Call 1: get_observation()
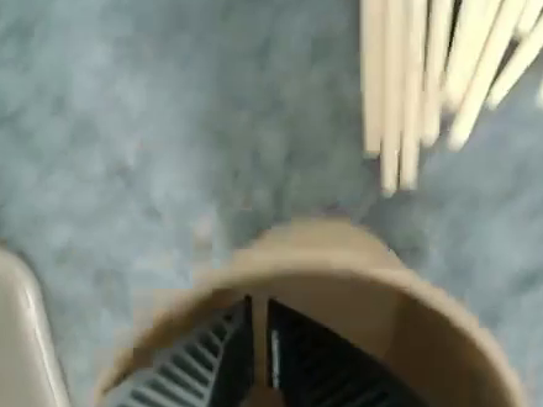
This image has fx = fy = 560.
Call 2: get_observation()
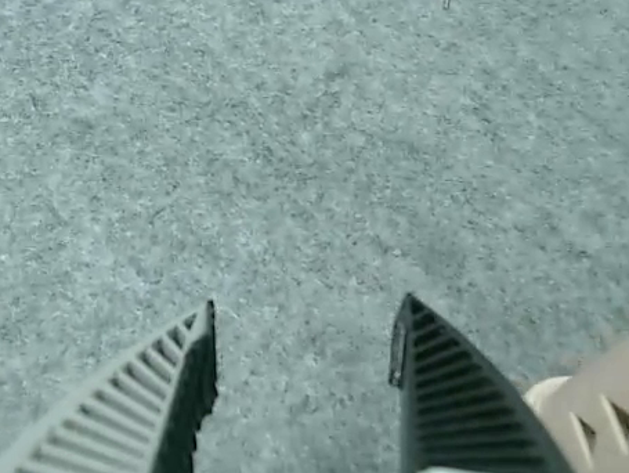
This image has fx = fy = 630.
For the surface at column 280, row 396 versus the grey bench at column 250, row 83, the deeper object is the grey bench at column 250, row 83.
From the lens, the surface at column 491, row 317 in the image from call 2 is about 198 mm away.
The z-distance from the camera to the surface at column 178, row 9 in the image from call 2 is 224 mm.
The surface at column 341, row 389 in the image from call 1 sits 98 mm from the camera.
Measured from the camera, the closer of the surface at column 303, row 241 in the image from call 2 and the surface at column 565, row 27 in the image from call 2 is the surface at column 303, row 241 in the image from call 2.
